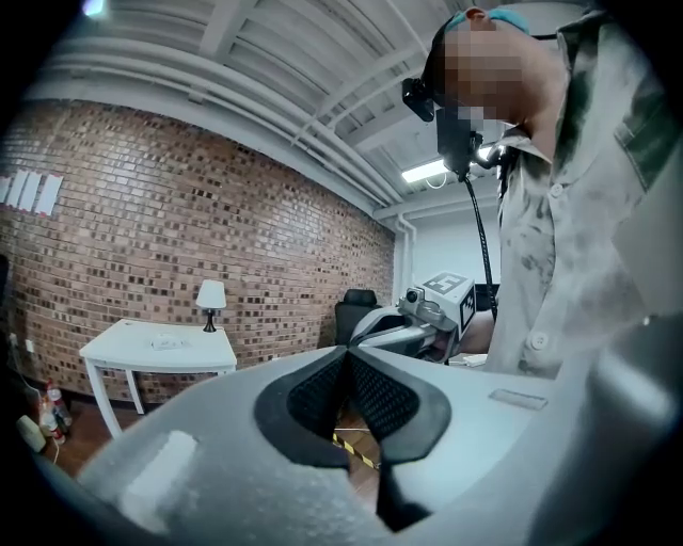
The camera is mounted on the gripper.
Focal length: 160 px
Along the camera's viewing axis, the point at (207, 328) is 2.8 feet out.
From the viewpoint of this photo, the point at (344, 188) is 6.5 feet away.
The point at (394, 202) is at a depth of 7.4 feet.
Looking through the camera, the point at (368, 180) is about 5.9 feet away.
In camera coordinates, the point at (409, 134) has a depth of 4.6 feet.
In this image, the depth of the point at (264, 252) is roughly 4.2 feet.
The straight-line distance between the point at (344, 188) and the point at (394, 202) is 2.6 feet.
The z-distance from the camera to the point at (316, 282) is 5.5 feet.
